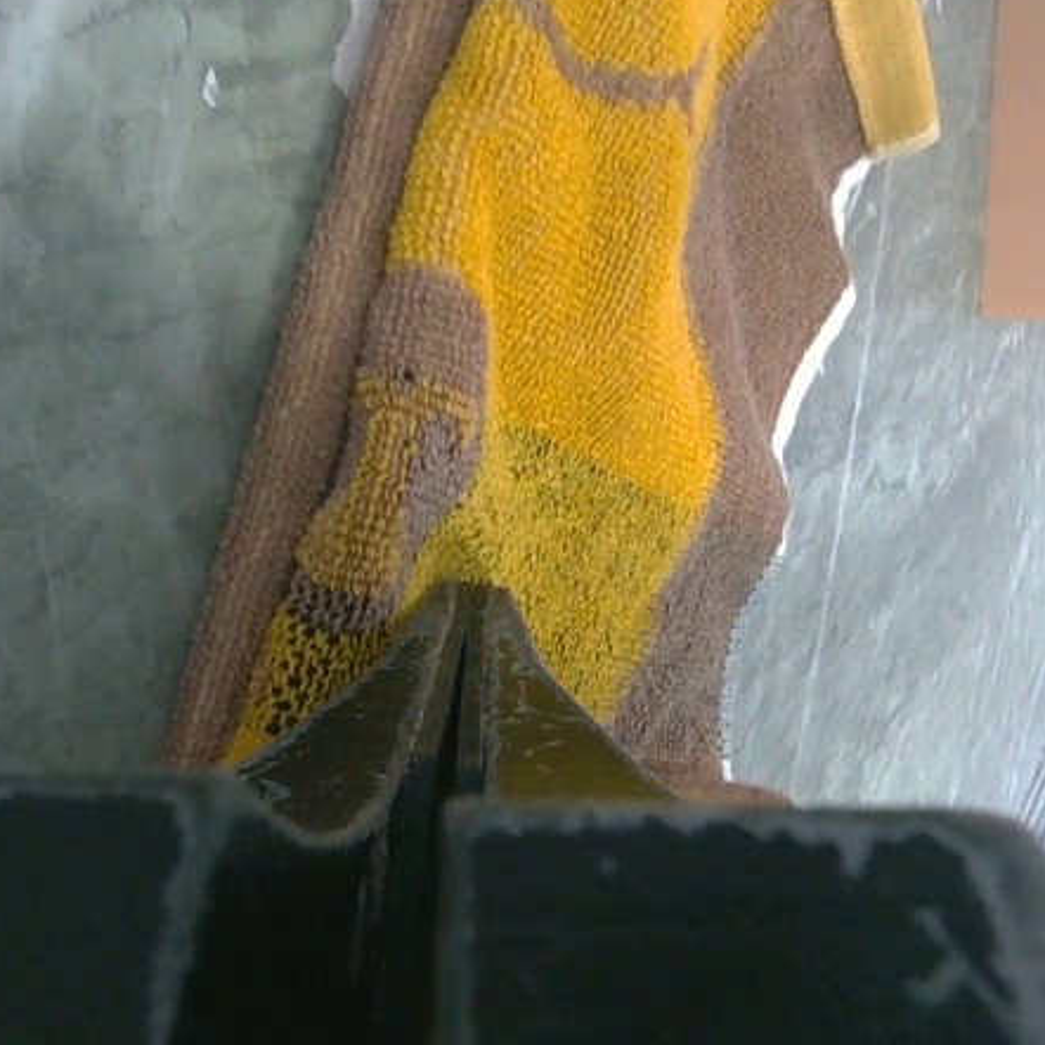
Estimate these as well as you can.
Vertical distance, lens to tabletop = 10.4 cm.
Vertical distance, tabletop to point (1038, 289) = 2.1 cm.
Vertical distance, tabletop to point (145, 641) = 0.0 cm.
